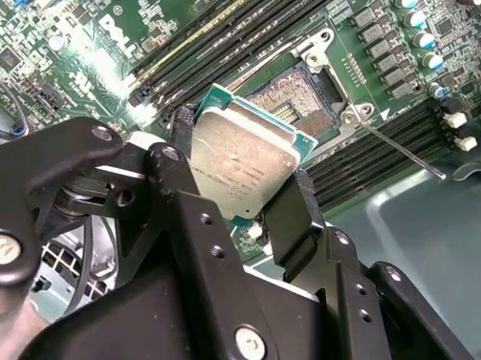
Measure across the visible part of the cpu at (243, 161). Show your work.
Actual span ≈ 4.2 cm
Opposite edges: (192, 132), (282, 184)
Apparent span = √((282 - 192)² + (184 - 132)²) = 104 px
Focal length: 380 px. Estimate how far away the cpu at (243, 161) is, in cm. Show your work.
Distance from the camera = focal length · actual span / apparent span = 380 · 4.2 / 104 = 15.3 cm
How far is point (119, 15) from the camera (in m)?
0.215
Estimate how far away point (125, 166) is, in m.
0.110
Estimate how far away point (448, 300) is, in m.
0.192
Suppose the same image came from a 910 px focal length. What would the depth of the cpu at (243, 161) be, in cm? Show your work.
Distance from the camera = focal length · actual span / apparent span = 910 · 4.2 / 104 = 36.8 cm
